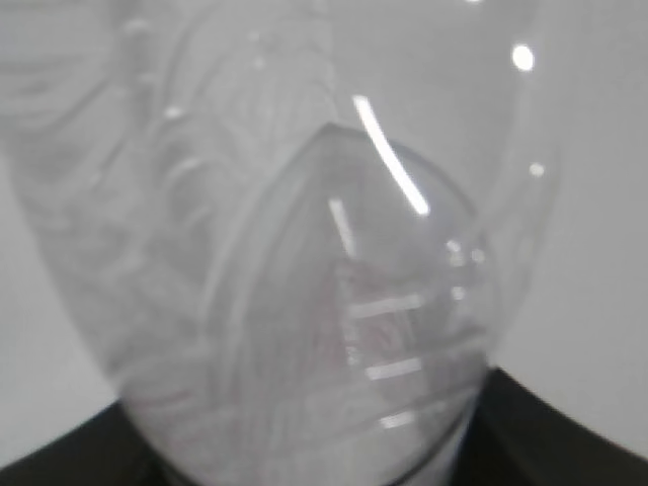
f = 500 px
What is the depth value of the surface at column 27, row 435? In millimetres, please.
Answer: Depth: 303 mm.
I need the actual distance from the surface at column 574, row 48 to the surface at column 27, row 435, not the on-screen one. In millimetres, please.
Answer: 447 mm or so.
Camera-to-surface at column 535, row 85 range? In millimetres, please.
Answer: Looks like 367 mm.
